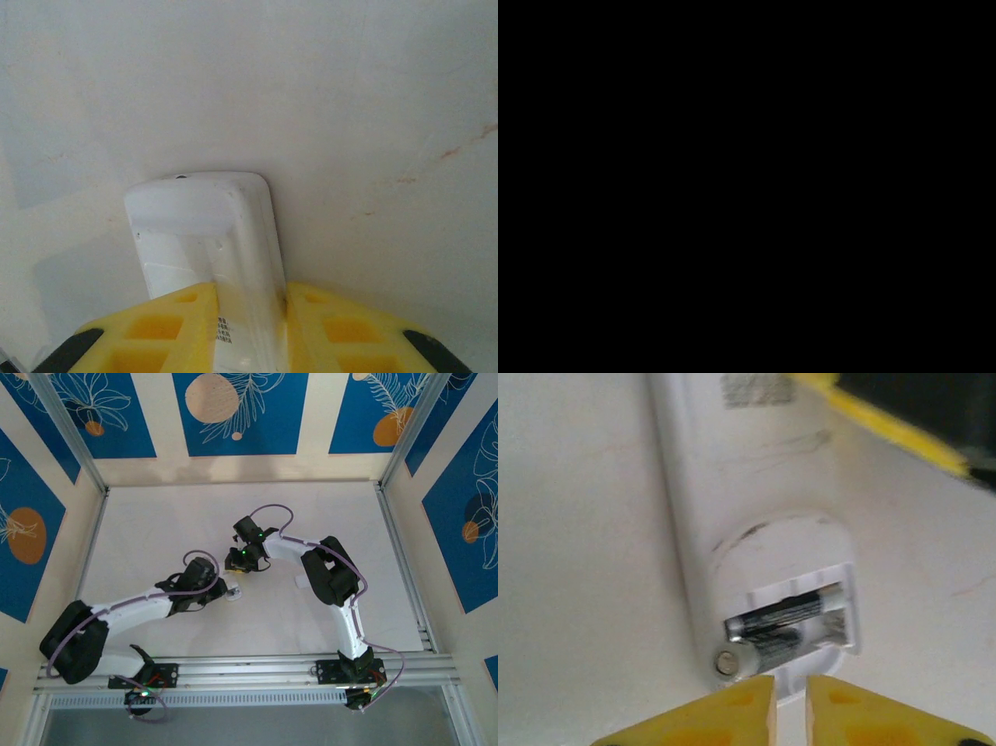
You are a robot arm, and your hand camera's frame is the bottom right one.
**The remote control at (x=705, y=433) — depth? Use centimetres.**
~11.8 cm

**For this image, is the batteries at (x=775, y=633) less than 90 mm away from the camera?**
No

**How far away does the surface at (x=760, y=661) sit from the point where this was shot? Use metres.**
~0.131 m

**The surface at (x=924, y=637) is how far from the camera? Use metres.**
~0.198 m

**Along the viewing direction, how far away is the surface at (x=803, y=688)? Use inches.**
~5.9 in

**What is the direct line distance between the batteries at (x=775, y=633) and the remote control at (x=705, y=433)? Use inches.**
~2.5 in

